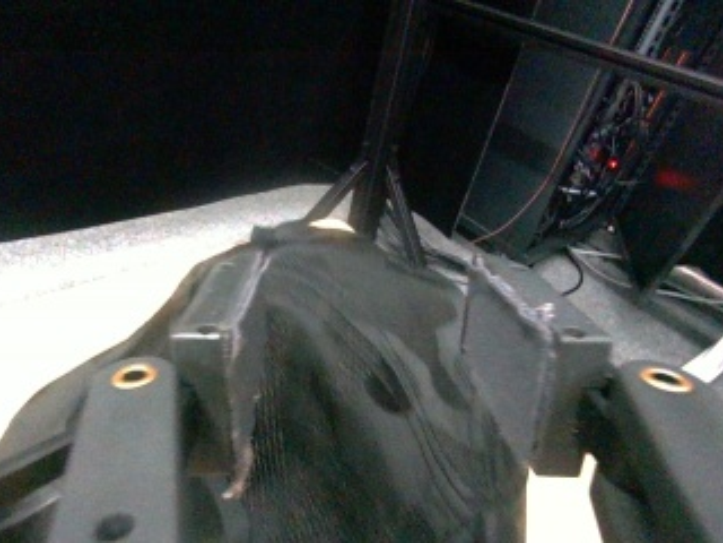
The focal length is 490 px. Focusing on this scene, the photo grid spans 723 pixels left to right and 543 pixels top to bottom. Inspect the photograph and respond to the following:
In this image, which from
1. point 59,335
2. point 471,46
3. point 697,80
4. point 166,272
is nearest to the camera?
point 59,335

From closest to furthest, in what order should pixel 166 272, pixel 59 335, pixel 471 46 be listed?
pixel 59 335 < pixel 166 272 < pixel 471 46

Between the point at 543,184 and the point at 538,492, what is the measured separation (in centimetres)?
119.9

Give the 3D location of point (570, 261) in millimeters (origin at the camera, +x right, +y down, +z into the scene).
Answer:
(777, -38, 1914)

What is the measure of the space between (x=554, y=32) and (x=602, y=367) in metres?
1.11

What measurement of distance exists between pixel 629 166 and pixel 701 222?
0.55m

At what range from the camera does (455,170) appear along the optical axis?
1.47 meters

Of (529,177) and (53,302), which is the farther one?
(529,177)

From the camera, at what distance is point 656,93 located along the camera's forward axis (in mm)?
1758

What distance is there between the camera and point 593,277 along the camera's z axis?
1.86 meters

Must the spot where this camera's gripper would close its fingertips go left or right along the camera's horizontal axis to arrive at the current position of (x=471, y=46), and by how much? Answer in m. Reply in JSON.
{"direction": "right", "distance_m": 0.276}

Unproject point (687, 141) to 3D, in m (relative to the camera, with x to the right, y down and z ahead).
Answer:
(1.015, -0.407, 1.623)

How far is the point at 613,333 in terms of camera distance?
5.296 feet

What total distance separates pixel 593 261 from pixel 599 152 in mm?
401

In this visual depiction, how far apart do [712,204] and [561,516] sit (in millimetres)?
1292

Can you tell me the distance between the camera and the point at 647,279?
157.6cm

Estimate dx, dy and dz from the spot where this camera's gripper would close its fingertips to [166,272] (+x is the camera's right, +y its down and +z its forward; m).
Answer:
(-0.207, -0.005, 0.394)

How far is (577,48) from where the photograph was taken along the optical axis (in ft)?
3.25

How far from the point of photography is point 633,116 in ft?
5.83

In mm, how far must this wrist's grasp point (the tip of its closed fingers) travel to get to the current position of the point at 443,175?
1439

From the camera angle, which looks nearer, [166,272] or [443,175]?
[166,272]

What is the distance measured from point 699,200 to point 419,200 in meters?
0.76

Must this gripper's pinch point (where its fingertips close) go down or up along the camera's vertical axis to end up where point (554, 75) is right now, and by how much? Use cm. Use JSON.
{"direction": "up", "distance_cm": 51.0}

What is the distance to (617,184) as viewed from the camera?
1.90m

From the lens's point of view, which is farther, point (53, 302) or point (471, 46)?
point (471, 46)

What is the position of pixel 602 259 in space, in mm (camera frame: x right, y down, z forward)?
(910, -48, 1953)

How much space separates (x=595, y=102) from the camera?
1319mm
